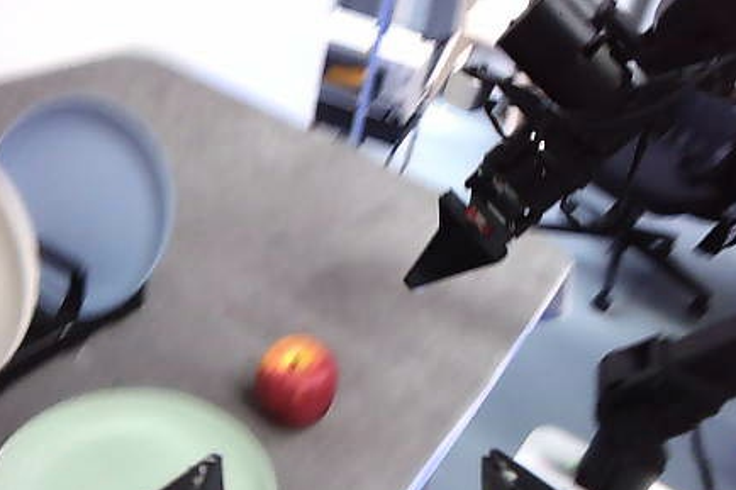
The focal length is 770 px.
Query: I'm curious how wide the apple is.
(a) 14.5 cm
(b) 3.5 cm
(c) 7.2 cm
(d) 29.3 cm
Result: c
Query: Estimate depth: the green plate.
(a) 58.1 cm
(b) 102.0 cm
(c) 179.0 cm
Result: a
